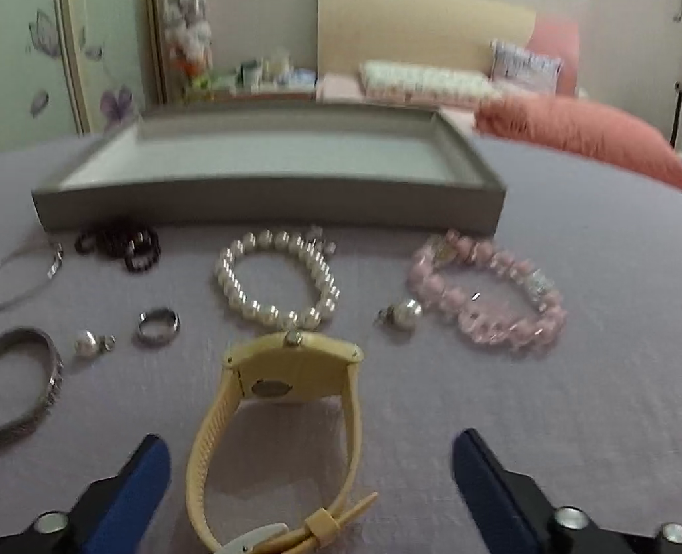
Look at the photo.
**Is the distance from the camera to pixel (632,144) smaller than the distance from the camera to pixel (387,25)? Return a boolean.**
True

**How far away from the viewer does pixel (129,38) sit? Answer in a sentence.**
I'd say 156.9 centimeters.

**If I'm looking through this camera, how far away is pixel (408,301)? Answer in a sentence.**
That's 19.5 centimeters.

